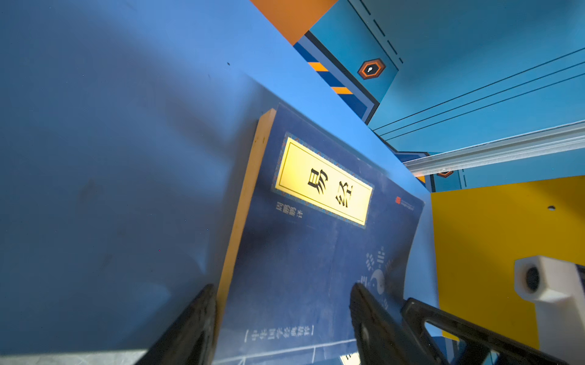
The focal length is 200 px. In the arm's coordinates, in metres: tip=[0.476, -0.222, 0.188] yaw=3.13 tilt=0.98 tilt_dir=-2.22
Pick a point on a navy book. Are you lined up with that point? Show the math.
Navy book: pixel (301, 252)
Spot straight below the gripper: (265, 291)
Offset right in the picture ≈ 0.022 m
Offset up in the picture ≈ 0.017 m
Picture right, in the arm's axes = (cos(yaw), sin(yaw)) = (cos(3.13), sin(3.13)) = (-1.000, 0.012)
Picture up, in the arm's axes = (-sin(yaw), cos(yaw)) = (-0.012, -1.000)
Move = offset right × picture right + offset up × picture up = 0.022 × (-1.000, 0.012) + 0.017 × (-0.012, -1.000) = (-0.022, -0.017) m
New position = tip + move = (0.476, -0.222) + (-0.022, -0.017) = (0.454, -0.239) m
Distance to move = √((-0.022)² + (-0.017)²) = 0.028 m
Lined up (within 0.02 m)? 0.028 ≥ 0.02, so no
